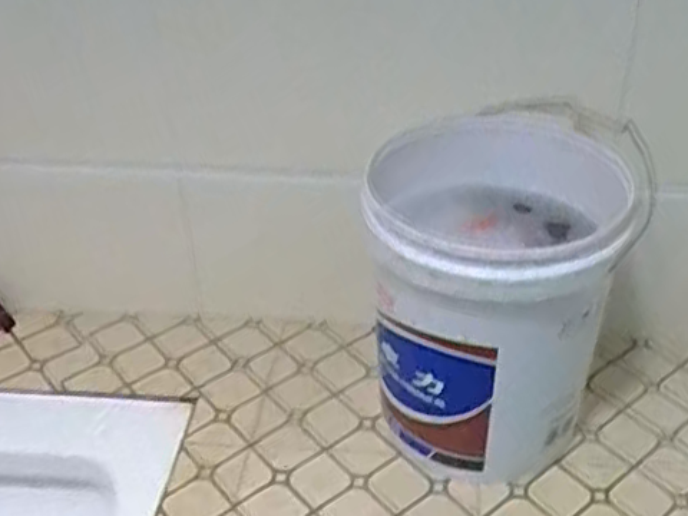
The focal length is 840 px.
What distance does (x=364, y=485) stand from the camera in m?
1.062

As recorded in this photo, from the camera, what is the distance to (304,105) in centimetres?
99.6

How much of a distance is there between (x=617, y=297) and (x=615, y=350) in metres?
0.081

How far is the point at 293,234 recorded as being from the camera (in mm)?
1449

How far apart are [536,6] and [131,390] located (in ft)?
2.524

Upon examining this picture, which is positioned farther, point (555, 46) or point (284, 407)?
point (284, 407)

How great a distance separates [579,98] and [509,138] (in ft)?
0.323

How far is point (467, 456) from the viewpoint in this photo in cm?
102.7

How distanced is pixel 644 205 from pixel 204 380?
0.660 metres

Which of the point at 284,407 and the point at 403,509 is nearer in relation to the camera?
the point at 403,509

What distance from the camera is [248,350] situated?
125.5 centimetres

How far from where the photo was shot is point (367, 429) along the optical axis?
3.730 ft

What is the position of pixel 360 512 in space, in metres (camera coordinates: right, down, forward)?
(0.020, 0.311, 1.031)

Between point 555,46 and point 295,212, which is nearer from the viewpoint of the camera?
point 555,46

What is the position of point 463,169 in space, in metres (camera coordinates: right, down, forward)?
(0.151, -0.111, 1.054)

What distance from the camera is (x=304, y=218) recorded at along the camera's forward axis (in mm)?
1395

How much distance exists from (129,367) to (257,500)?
0.327 metres

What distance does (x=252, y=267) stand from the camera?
1552 millimetres

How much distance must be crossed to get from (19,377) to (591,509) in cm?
83.8

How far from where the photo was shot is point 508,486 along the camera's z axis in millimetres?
1042

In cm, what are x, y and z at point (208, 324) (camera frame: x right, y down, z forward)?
(-20.5, 10.1, 129.2)

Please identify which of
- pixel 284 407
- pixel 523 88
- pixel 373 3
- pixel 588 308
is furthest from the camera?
pixel 284 407

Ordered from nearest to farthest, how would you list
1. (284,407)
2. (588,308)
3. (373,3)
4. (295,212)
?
(373,3) → (588,308) → (284,407) → (295,212)
